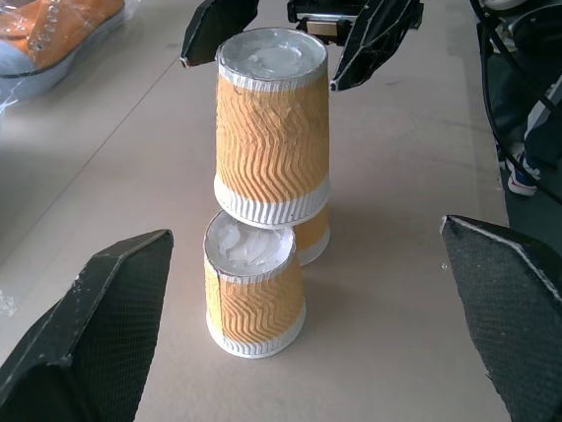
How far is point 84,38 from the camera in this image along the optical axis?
1.525 feet

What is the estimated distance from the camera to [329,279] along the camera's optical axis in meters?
0.279

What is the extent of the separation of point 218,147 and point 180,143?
0.202m

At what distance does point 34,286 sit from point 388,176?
295 mm

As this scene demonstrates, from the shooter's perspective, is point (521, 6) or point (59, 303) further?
point (521, 6)

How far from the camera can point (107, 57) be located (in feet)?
1.581

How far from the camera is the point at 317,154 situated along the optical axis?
0.191 meters

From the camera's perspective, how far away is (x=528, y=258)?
0.070 metres

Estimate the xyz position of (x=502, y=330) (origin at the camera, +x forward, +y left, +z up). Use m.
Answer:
(0.076, -0.043, -0.023)

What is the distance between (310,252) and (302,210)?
0.288 ft

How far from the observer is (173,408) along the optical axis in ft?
0.734

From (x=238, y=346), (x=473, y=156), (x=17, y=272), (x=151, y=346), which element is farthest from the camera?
(x=473, y=156)

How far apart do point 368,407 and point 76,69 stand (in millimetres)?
478

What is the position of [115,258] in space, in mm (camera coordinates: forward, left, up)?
(72, 31, -9)

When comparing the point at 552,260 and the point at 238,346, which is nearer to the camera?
the point at 552,260

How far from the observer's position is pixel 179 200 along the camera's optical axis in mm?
331

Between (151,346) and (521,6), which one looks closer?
(151,346)

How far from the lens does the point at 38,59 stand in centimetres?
40.6

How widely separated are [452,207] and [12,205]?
1.220 feet

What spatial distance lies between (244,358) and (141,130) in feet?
0.851

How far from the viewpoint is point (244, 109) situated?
0.554 ft

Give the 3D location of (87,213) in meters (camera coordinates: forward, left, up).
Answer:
(0.322, 0.163, -0.002)

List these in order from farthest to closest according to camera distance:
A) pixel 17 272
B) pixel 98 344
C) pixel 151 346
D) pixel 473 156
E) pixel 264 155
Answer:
pixel 473 156 → pixel 17 272 → pixel 264 155 → pixel 151 346 → pixel 98 344
